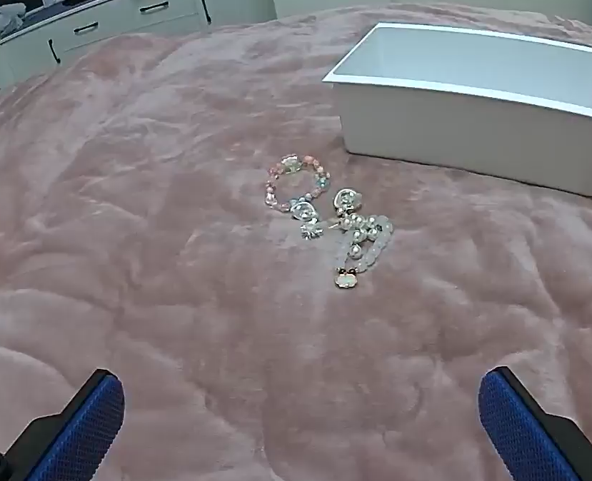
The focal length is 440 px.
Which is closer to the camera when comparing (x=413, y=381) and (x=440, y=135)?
(x=413, y=381)

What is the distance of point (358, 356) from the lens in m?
0.313

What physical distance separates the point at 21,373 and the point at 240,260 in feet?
0.754

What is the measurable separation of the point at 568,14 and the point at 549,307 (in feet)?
4.991

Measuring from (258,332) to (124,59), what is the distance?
0.681 metres

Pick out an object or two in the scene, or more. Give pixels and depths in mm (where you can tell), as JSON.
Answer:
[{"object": "pink beaded bracelet", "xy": [296, 185]}, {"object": "pearl bracelet", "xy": [364, 240]}, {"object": "fuzzy pink blanket", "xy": [78, 258], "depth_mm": 411}, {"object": "small round pendant", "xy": [348, 280], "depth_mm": 361}, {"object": "white box", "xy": [478, 137], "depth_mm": 388}]

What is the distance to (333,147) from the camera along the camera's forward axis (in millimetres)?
493

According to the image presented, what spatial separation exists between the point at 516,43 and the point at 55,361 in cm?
58.8

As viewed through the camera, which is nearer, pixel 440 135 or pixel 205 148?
pixel 440 135

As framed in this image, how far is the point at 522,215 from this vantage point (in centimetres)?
36.5

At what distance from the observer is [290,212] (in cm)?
42.9

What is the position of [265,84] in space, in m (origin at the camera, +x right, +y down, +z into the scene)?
(-0.046, -0.236, 0.634)

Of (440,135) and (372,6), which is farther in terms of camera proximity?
(372,6)

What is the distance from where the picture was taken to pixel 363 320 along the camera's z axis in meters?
0.333

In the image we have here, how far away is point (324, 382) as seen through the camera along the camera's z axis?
0.999 ft

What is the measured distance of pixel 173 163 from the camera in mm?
511

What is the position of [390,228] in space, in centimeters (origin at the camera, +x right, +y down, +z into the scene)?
(8.6, -1.1, 39.3)

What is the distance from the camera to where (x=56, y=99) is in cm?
64.7
